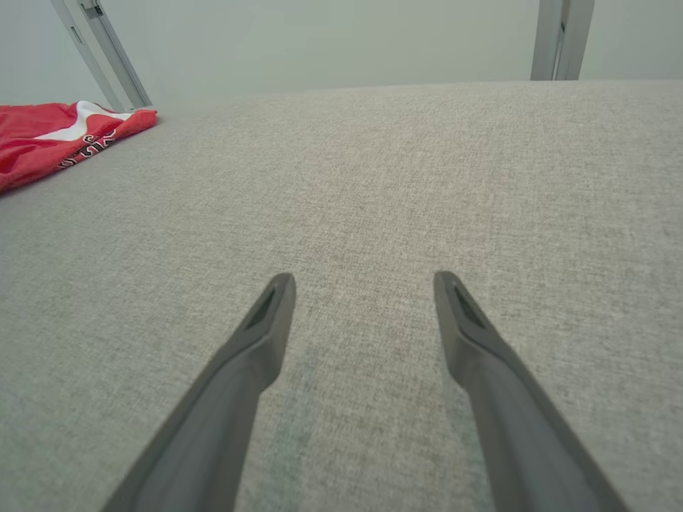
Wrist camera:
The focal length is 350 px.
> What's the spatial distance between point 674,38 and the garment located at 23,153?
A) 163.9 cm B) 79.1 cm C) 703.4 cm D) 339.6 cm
B
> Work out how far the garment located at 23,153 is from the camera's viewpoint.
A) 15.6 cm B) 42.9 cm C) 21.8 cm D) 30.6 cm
D
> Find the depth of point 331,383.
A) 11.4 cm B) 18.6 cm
A
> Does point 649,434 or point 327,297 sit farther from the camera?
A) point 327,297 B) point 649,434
A
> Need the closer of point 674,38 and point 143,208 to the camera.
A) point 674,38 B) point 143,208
B
